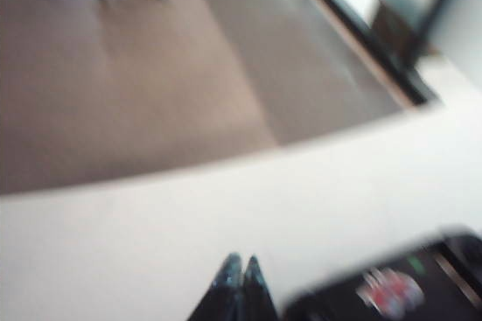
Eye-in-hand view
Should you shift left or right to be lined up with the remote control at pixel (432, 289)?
right

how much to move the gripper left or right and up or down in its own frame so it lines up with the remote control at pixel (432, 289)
0.133 meters right, 0.208 meters down

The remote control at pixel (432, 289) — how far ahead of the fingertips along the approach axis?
0.155 meters

